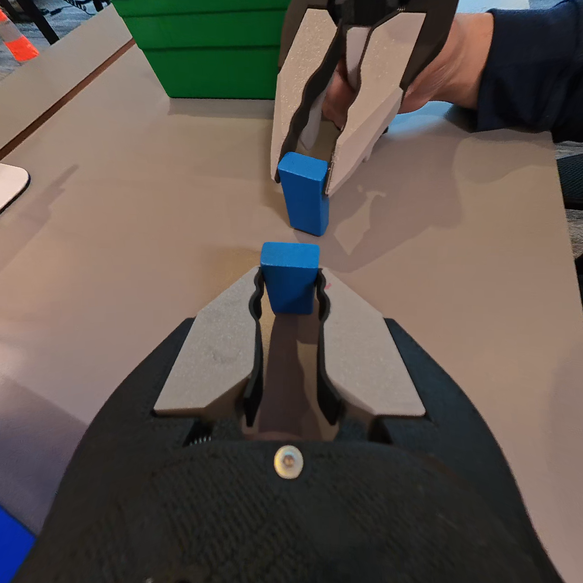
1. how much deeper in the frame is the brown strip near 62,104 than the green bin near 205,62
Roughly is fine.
7 cm
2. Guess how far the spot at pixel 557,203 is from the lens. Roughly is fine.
19 cm
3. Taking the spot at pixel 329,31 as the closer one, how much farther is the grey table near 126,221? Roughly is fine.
9 cm
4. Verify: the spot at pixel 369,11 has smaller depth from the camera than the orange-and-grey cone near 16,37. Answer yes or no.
Yes
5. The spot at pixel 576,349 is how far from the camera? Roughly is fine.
15 cm
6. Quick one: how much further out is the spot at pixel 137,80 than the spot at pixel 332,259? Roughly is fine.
16 cm
